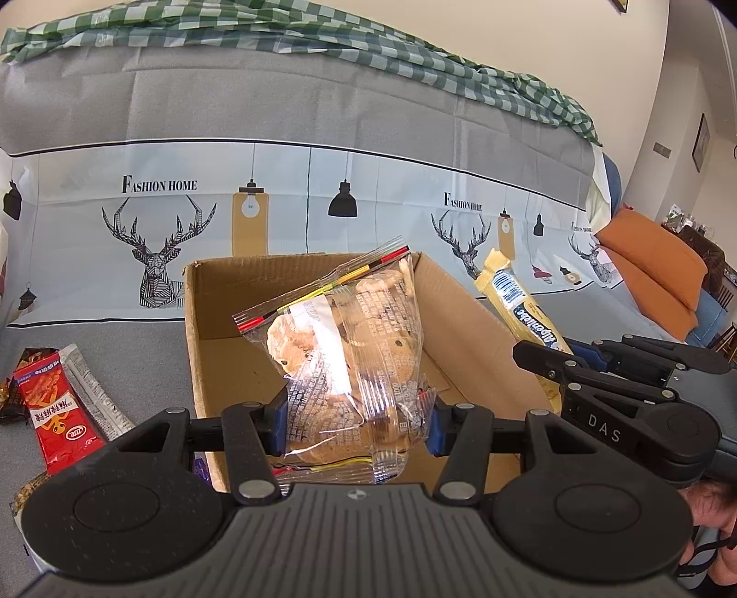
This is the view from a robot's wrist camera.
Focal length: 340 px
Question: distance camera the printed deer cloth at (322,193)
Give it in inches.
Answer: 22.5

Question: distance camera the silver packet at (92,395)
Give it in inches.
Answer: 10.4

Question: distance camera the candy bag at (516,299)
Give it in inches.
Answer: 8.5

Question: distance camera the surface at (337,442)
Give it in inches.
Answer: 4.7

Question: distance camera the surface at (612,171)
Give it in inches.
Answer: 41.4

